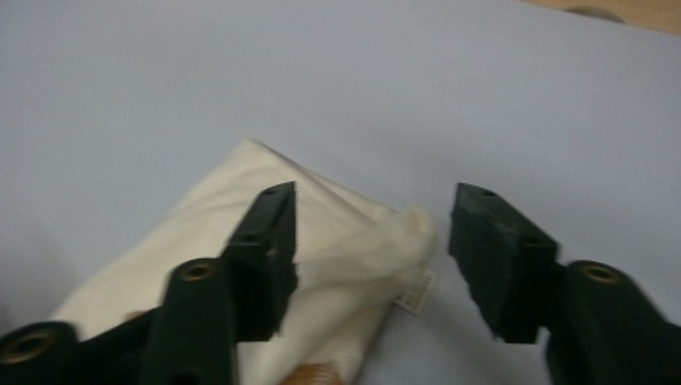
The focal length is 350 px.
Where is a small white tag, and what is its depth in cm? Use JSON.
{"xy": [410, 300], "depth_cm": 14.0}
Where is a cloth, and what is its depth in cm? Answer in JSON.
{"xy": [365, 243], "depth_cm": 14.1}
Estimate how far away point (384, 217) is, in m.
0.160
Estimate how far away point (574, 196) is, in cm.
14.9
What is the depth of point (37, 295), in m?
0.179
